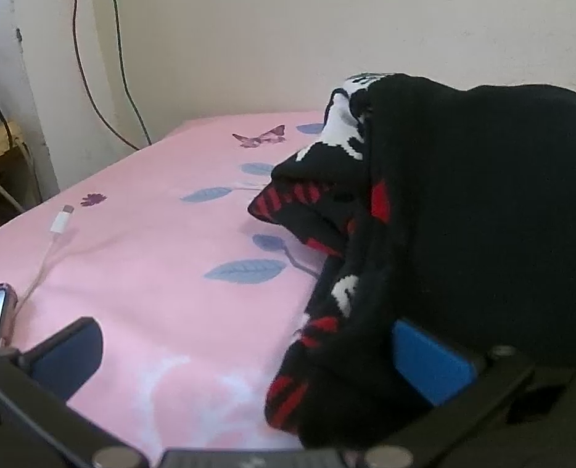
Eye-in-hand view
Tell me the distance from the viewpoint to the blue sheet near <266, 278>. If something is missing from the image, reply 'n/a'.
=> n/a
depth from camera for the pink floral bed sheet near <165, 234>
If something is missing from the image, reply 'n/a'.
=> Roughly 0.320 m
